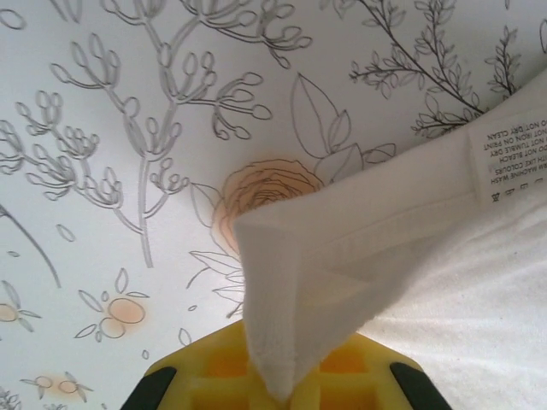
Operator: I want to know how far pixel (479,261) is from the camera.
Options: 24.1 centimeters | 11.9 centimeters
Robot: 11.9 centimeters
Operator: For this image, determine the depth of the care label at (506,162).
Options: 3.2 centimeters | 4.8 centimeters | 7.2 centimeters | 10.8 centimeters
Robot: 10.8 centimeters
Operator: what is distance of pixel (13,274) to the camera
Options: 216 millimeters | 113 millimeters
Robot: 113 millimeters
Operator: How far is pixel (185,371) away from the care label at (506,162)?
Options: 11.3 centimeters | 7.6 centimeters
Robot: 11.3 centimeters
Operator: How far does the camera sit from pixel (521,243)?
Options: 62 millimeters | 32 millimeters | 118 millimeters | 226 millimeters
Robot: 118 millimeters
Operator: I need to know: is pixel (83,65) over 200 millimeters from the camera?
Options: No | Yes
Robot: No
